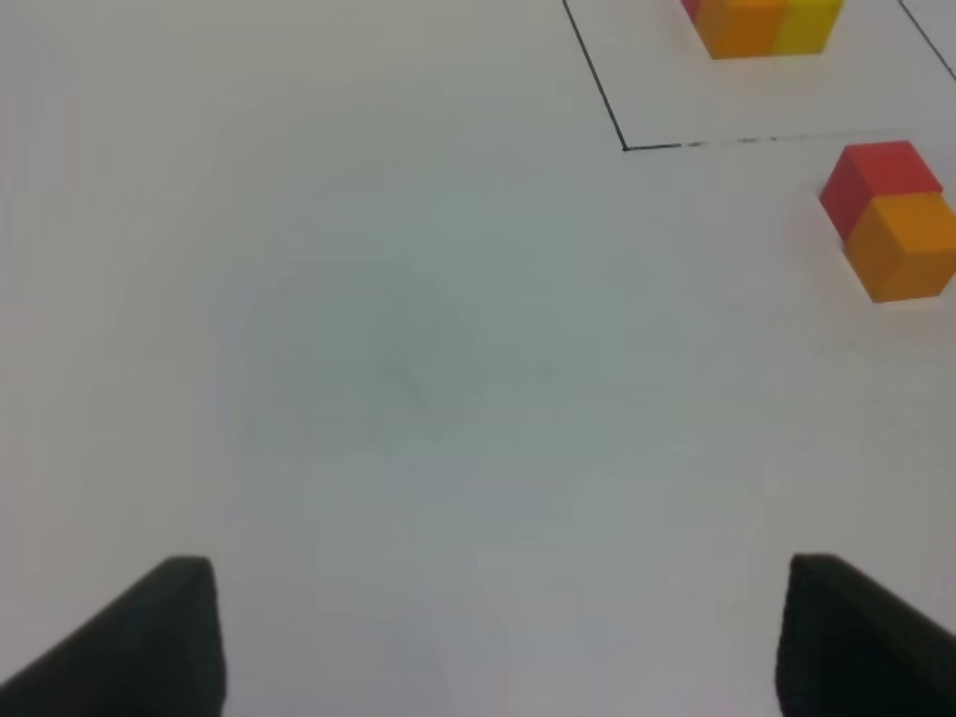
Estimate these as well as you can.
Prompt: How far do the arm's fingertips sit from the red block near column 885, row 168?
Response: The gap between the jaw tips and the red block near column 885, row 168 is about 43.9 centimetres.

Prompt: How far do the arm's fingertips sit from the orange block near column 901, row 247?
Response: The gap between the jaw tips and the orange block near column 901, row 247 is about 39.5 centimetres.

